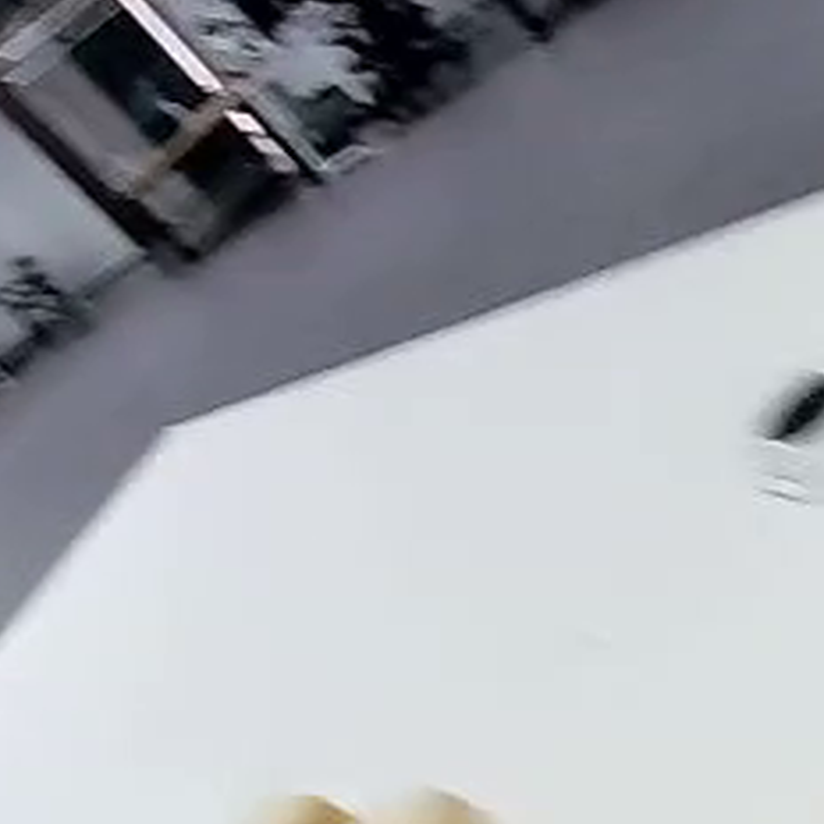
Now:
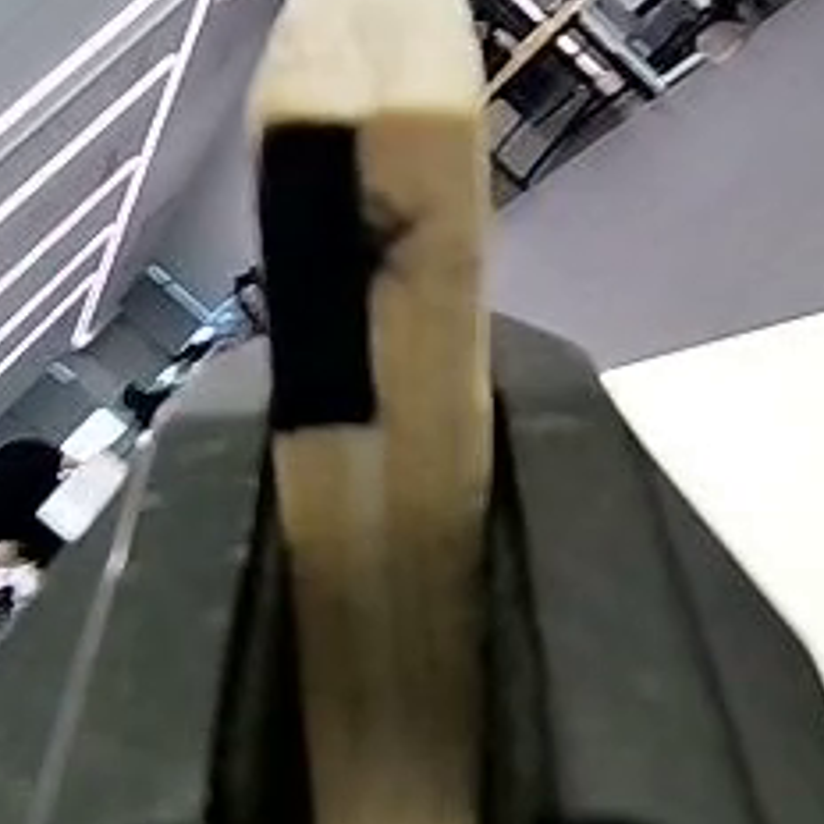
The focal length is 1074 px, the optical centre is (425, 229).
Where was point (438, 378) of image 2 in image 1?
moved
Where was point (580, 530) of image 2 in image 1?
on the gripper
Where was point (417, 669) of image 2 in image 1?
moved
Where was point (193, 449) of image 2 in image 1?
on the gripper
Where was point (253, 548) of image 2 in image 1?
on the gripper
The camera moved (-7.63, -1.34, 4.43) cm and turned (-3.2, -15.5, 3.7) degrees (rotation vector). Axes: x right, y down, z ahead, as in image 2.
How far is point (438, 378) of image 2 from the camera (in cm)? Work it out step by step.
Same point in image 1: it moved, so can't triangulate
Depth by eye ≈ 6.3 cm
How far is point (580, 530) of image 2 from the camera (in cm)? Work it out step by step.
Same point in image 1: it moves with the camera, so can't triangulate
Depth by eye ≈ 6.6 cm
